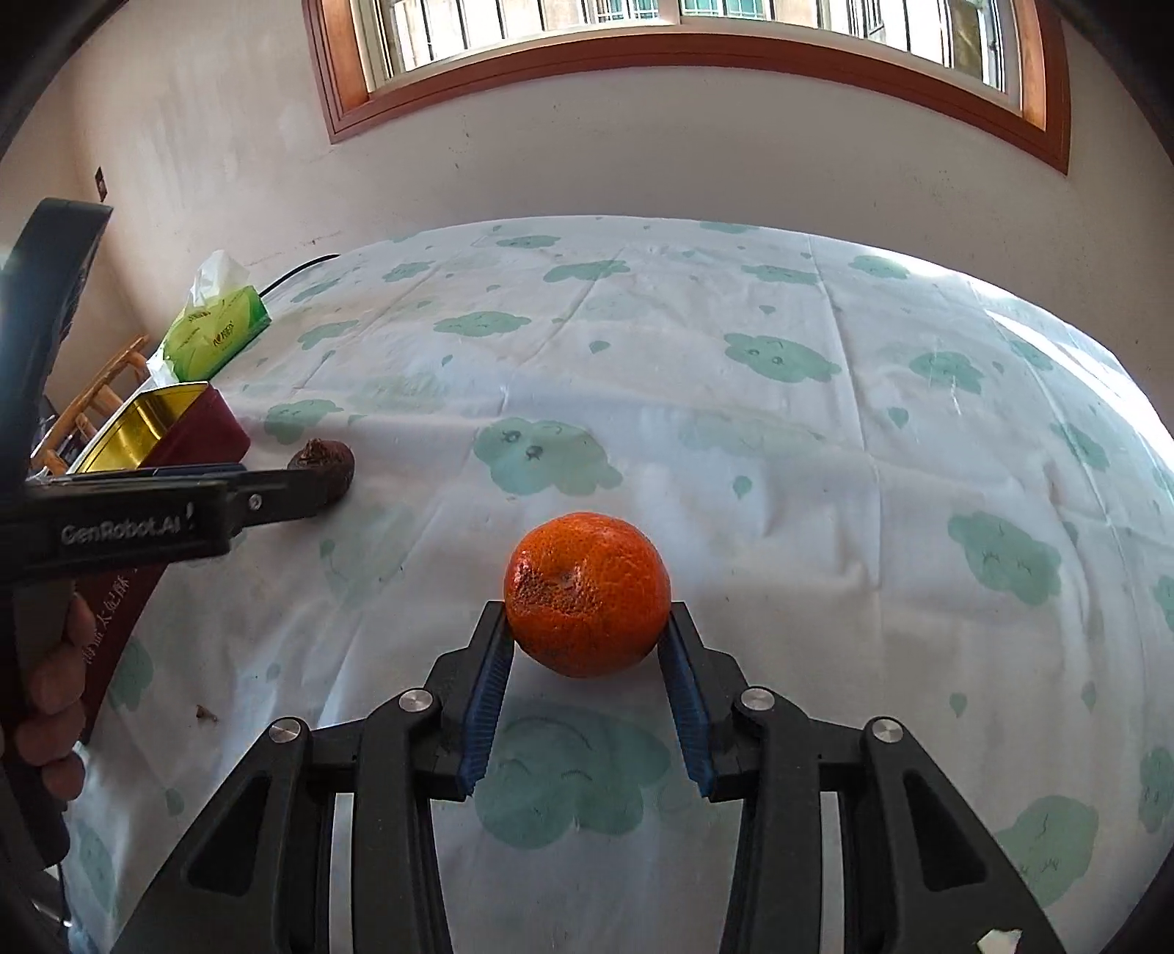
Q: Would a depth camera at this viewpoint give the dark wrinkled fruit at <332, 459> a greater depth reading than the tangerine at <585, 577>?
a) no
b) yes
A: b
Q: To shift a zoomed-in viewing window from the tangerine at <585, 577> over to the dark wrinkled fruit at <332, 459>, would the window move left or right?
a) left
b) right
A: a
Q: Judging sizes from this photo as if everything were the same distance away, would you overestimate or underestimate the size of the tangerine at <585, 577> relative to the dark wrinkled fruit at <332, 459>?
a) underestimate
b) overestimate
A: b
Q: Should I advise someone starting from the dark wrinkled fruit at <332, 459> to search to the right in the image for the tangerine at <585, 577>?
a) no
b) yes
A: b
